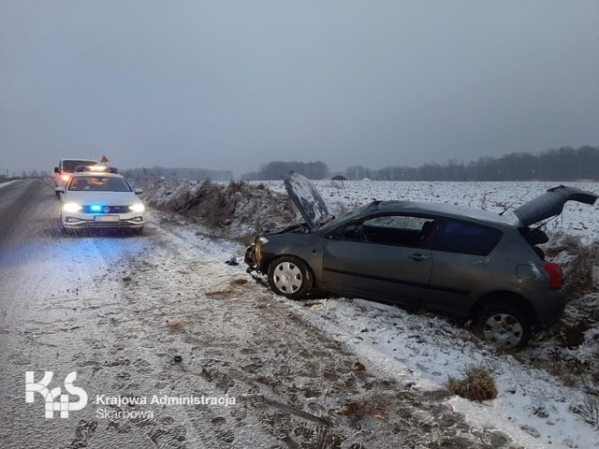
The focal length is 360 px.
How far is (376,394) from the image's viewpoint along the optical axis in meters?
3.19

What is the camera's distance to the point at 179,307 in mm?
4887

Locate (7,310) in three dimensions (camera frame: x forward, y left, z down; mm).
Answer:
(4559, 3696, 1082)

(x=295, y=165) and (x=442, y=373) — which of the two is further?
(x=295, y=165)

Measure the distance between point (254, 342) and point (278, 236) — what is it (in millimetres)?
2025

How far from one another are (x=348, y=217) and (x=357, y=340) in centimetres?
188

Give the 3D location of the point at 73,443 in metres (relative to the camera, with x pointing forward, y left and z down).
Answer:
(2.46, 1.54, 1.49)

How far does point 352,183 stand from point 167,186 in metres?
15.6

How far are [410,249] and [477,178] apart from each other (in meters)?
80.1

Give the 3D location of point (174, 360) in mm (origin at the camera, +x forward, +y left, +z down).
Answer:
(3545, 1228, 1338)

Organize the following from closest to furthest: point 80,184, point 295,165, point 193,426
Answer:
point 193,426 → point 80,184 → point 295,165

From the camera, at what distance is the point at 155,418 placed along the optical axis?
274cm

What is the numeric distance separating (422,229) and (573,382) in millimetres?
2387

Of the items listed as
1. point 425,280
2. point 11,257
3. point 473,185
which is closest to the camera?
point 425,280

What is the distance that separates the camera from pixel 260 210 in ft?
36.8

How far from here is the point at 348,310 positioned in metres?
4.96

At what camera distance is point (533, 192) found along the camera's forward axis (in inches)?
985

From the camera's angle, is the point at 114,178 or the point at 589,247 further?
the point at 114,178

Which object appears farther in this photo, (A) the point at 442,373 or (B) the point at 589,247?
(B) the point at 589,247

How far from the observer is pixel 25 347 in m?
3.64

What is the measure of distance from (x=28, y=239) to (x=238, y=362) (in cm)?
778

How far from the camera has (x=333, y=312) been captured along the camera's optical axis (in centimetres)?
491

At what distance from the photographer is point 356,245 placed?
511cm
